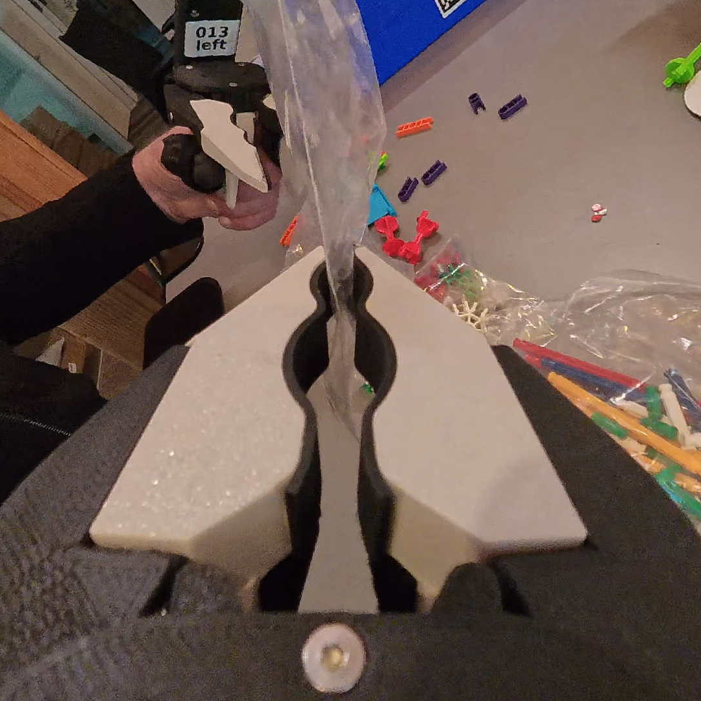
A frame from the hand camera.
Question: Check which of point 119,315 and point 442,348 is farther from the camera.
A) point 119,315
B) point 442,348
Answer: A) point 119,315

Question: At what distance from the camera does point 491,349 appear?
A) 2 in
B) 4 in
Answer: B) 4 in

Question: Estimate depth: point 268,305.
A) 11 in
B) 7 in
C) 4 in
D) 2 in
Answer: C) 4 in

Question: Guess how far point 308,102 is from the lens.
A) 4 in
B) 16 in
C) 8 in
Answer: A) 4 in

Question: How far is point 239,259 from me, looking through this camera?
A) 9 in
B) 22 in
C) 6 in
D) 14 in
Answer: B) 22 in

